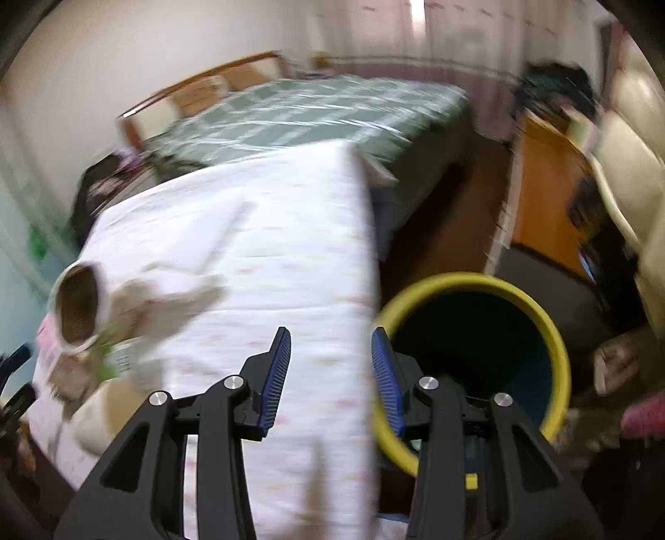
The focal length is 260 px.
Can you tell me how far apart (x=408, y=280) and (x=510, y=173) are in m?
1.50

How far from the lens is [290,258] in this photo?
0.26m

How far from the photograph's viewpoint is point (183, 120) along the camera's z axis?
64.54 inches

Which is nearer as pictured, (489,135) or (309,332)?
(309,332)

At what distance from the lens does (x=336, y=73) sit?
249.9cm

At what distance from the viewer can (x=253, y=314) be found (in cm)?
22.3

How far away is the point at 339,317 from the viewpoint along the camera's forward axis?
20.9 cm

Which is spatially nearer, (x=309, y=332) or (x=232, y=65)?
(x=309, y=332)

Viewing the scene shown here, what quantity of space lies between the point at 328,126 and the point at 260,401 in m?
1.09

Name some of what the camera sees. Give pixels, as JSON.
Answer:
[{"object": "orange wooden cabinet", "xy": [545, 183]}, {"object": "yellow-rimmed bin", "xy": [553, 332]}]

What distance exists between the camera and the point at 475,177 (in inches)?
65.19

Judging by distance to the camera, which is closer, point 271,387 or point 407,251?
point 271,387

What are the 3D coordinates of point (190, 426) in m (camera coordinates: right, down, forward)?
(-0.044, 0.049, 0.060)

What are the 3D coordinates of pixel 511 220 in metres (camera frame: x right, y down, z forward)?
(0.452, -0.127, 0.512)

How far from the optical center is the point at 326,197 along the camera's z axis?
0.31m

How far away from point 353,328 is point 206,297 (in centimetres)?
15.5

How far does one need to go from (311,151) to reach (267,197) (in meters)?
0.11

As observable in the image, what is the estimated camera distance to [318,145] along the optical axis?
1.252 feet
